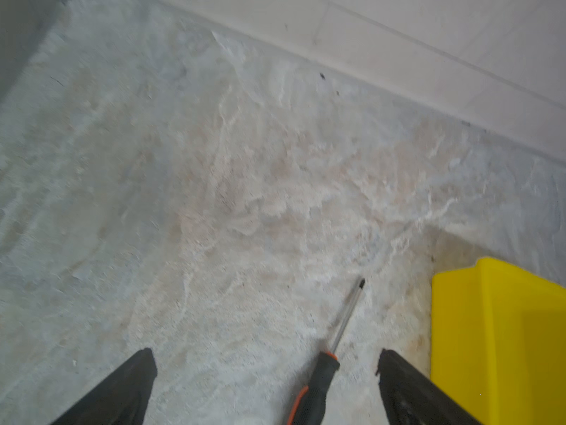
**Question:** Is point (227, 40) farther from the camera than the screwdriver at (321, 383)?
**Answer:** Yes.

**Question:** In three-dimensional space, how far apart are point (289, 332) and the screwdriver at (321, 383)? Tell me briefly.
**Answer:** Just about 0.055 metres.

**Question:** what is distance of point (125, 210) to the camera
Tell me briefly.
**Answer:** Approximately 0.256 metres.

**Question:** Say the depth of point (87, 180). Tell me briefly.
**Answer:** It's about 0.254 metres away.

**Question:** What distance is point (366, 371) from the camera at? Tell me briefly.
**Answer:** Around 0.282 metres.

**Question:** Estimate the distance that separates point (227, 40) and point (87, 180). Tell me briefly.
**Answer:** I get 0.292 metres.

**Question:** Tell me the distance between the camera and point (430, 78). Tell me briefly.
**Answer:** 0.447 metres.

**Question:** What's the camera depth reading for point (289, 332)? Tell me briefly.
**Answer:** I'd estimate 0.269 metres.

